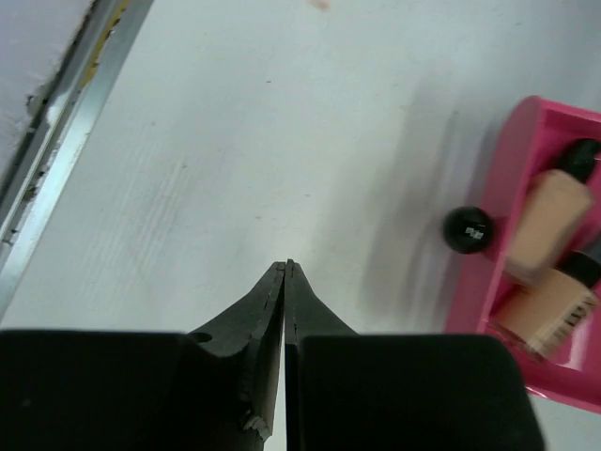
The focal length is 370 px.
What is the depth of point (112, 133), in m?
0.263
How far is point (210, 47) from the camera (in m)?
0.271
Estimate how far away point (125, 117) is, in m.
0.264
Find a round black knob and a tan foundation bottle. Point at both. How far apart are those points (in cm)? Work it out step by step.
Round black knob: pixel (468, 225), depth ≈ 22.0 cm
Tan foundation bottle: pixel (560, 199), depth ≈ 21.2 cm
Gap in the image plane ≈ 5.3 cm
Depth gap = 22.0 - 21.2 = 0.8 cm
Straight-line distance = sqrt(gap in the image plane^2 + depth gap^2) = sqrt(5.3^2 + 0.8^2) = 5.4 cm
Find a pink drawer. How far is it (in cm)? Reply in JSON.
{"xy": [539, 129], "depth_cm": 20.7}
